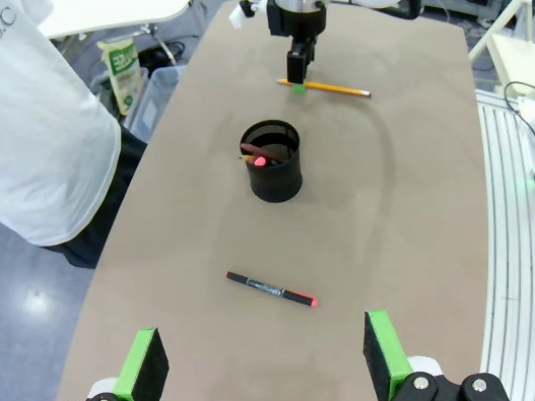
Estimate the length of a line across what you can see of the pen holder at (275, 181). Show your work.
True size ≈ 12.3 cm
Edges: (265, 121), (284, 200)
Size in the image = √((284 − 265)² + (200 − 121)²) = 81 px
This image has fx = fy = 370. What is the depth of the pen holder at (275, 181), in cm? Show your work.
Depth = focal length × true size ÷ size in the image = 370 × 12.3 ÷ 81 = 56.2 cm
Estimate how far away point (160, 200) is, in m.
0.601
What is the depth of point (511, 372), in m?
0.522
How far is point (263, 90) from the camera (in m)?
0.673
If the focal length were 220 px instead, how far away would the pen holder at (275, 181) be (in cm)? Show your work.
Depth = focal length × true size ÷ size in the image = 220 × 12.3 ÷ 81 = 33.4 cm
